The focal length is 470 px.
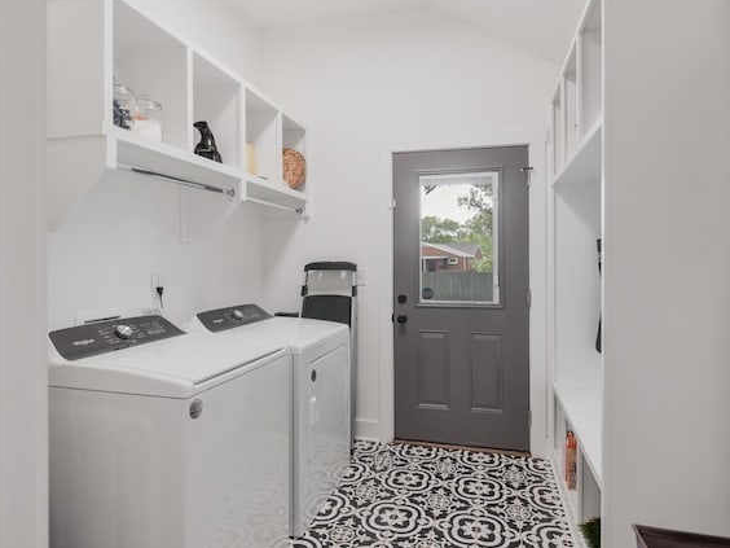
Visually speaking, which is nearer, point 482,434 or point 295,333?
point 295,333

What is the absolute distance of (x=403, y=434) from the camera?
324 cm

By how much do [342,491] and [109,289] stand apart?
5.17 feet

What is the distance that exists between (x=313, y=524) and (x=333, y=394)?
0.61m

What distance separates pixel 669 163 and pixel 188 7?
2.54m

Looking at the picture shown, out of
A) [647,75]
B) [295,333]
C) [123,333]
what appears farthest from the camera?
[295,333]

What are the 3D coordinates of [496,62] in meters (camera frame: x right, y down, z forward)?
(0.85, -1.37, 3.03)

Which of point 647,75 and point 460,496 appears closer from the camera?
point 647,75

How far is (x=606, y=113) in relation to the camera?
51.9 inches

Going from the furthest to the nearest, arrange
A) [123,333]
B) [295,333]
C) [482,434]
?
1. [482,434]
2. [295,333]
3. [123,333]

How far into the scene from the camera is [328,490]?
245 centimetres

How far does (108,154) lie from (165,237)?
2.93 feet

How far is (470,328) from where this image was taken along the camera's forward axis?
3108 mm

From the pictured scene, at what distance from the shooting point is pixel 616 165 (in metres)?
1.31

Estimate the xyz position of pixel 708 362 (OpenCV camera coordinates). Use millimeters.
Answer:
(943, 241, 1277)

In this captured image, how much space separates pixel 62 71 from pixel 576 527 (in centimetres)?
272

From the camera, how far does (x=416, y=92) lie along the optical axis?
3.17 metres

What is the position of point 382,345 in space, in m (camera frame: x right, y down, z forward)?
(0.12, 0.49, 3.22)

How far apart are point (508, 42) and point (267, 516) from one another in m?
2.99

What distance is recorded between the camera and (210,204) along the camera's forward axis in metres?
2.51

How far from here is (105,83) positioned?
60.1 inches

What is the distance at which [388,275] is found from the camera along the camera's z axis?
321 centimetres
